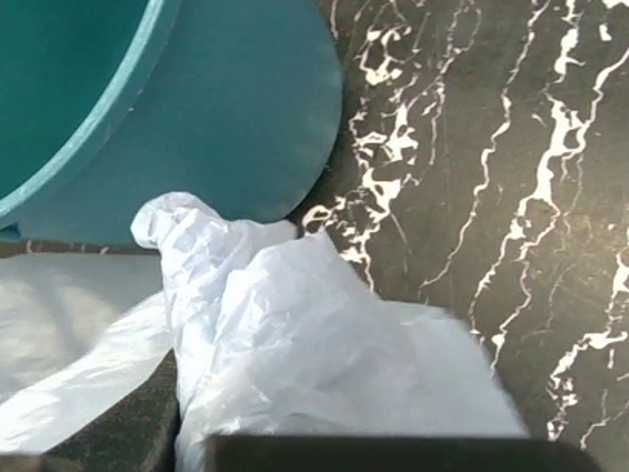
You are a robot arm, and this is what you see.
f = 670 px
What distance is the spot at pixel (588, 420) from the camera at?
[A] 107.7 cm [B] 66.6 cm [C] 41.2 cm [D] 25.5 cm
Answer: [C] 41.2 cm
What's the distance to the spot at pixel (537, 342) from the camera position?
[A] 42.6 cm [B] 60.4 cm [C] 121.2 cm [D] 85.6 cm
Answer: [A] 42.6 cm
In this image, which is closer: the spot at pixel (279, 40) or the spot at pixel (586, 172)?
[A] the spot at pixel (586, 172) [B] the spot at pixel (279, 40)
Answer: [B] the spot at pixel (279, 40)
